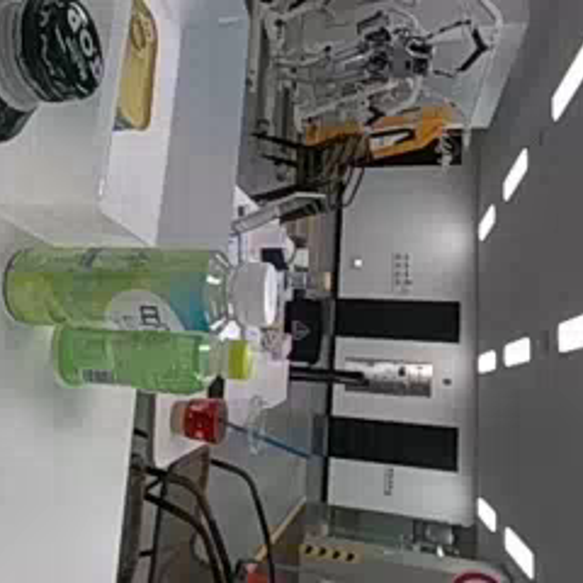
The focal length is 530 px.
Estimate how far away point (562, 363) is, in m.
4.888
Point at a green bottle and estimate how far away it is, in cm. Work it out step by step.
Pixel: (149, 360)
Opposite edges: (53, 357), (250, 367)
Span in pixels = √((250 - 53)² + (367 - 357)²) = 197 px
Actual span ≈ 15.4 cm
Distance from the camera = focal length × actual span / span in pixels = 530 × 15.4 / 197 = 41.4 cm
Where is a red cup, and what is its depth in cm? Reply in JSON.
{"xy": [197, 414], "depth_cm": 90.3}
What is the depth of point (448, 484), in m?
8.705
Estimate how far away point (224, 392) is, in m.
1.258
